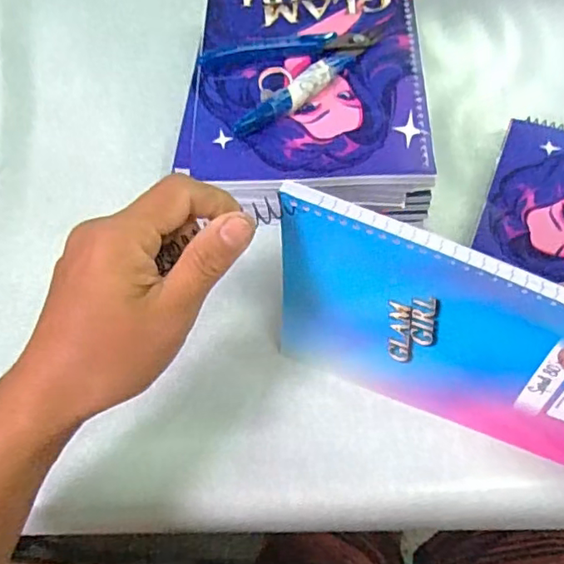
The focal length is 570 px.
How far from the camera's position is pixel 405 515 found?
0.329 meters

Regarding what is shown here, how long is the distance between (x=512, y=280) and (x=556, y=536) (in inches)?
12.65

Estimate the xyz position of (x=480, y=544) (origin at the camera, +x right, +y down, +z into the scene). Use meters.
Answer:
(0.167, 0.221, 0.465)

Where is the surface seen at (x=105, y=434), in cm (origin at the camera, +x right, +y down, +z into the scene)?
(-11.0, 9.5, 35.5)

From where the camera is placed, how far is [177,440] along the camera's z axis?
35.3 cm

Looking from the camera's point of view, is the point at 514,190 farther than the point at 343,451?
Yes

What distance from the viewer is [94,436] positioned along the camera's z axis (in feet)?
1.165

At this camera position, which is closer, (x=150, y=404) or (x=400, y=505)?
(x=400, y=505)

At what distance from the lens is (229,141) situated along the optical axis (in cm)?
35.2

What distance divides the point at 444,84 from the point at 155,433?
366 mm

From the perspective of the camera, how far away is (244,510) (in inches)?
13.10

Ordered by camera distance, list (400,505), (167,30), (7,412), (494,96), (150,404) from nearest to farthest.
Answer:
(7,412), (400,505), (150,404), (494,96), (167,30)

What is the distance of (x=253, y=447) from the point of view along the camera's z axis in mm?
347

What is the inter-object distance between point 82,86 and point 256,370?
12.03 inches

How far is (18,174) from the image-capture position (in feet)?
1.509

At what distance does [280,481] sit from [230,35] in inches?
11.58

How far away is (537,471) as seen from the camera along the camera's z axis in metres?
0.325

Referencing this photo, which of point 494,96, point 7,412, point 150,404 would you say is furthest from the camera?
point 494,96

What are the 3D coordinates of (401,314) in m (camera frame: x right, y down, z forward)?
(0.063, 0.017, 0.296)

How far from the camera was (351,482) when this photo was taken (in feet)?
1.089

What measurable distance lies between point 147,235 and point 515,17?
1.453 ft

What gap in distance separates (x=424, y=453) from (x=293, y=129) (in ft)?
0.699

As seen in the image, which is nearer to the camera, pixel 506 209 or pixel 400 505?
pixel 400 505
